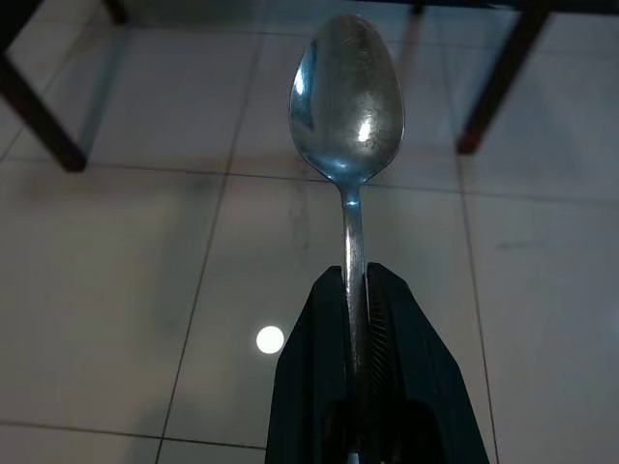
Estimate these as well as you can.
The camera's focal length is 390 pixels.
nearer to lens (the silver spoon at [349, 97] / the spot at [100, 130])	silver spoon at [349, 97]
the spot at [59, 261] depth from viewpoint (centimeters)	80.6
Euclidean the silver spoon at [349, 97]–the spot at [246, 136] (centimeters)	87.2
closer: the spot at [160, 238] or the spot at [246, 136]	spot at [160, 238]
the spot at [175, 198] → the spot at [160, 238] length (centimeters)	10.0
dist the spot at [155, 207] to the spot at [59, 261] (centimeters)	21.9
the spot at [175, 198] observed depth (centimeters)	87.3
depth to the spot at [155, 207] (centimeters)	86.3
